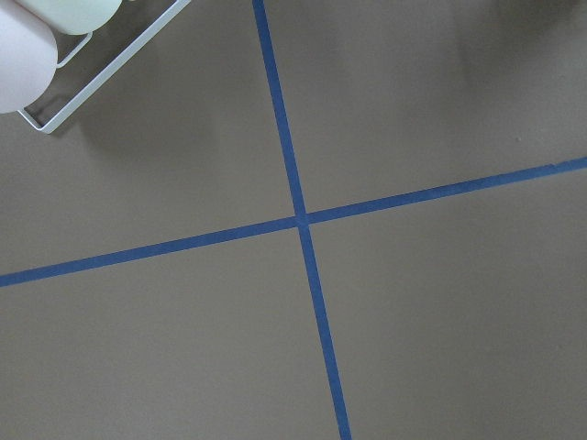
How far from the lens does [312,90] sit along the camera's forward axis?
0.382 m

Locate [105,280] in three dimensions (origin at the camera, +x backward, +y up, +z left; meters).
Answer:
(-0.380, -0.051, 0.168)

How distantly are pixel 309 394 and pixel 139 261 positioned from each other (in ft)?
0.634

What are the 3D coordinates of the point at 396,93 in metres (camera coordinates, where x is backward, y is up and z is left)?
(-0.383, 0.116, -0.092)

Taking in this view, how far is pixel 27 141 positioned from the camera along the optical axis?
14.91 inches

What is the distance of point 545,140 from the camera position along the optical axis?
15.19 inches

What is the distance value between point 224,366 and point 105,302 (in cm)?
12.0

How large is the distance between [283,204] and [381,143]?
103 mm

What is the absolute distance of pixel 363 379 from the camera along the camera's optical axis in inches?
15.15

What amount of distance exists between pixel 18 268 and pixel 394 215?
1.113 feet

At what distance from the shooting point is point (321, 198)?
0.383 m

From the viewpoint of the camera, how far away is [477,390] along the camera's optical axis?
15.21 inches

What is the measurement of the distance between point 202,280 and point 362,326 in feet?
0.492

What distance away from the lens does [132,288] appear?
381 mm

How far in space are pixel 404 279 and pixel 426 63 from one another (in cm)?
19.5

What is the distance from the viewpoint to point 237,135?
0.382 metres

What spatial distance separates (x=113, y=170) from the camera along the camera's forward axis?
1.247ft

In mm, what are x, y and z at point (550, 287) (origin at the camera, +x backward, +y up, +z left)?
(-387, -59, -233)
